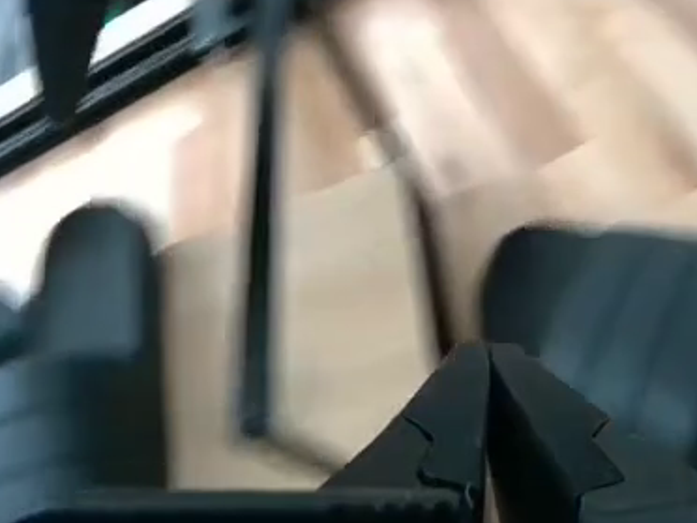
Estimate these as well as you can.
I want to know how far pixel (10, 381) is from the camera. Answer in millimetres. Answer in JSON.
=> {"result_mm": 293}
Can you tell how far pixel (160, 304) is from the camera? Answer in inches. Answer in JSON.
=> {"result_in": 14.4}
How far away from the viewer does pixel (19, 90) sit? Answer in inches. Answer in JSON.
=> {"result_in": 28.7}
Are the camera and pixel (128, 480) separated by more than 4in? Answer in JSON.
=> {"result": true}
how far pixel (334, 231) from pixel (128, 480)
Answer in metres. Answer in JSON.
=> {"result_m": 0.156}
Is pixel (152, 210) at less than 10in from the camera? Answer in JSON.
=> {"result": false}
